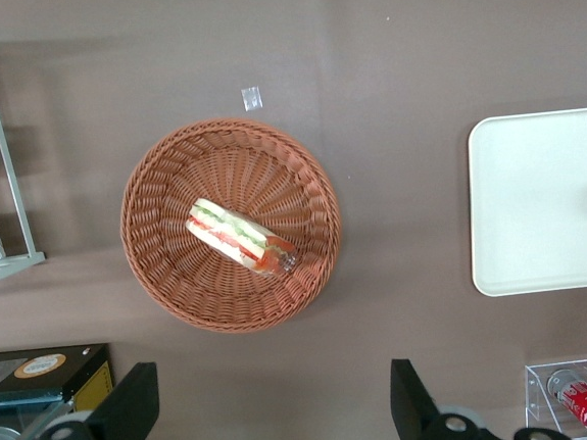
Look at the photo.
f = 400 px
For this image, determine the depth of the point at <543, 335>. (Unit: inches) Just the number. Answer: 24.0
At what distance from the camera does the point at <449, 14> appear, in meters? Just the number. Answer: 0.536
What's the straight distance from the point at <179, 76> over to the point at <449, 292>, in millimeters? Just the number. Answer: 509
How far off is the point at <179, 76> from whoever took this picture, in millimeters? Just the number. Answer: 556
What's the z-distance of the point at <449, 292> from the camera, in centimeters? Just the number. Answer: 60.0
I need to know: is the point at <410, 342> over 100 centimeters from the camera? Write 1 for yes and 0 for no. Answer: 0
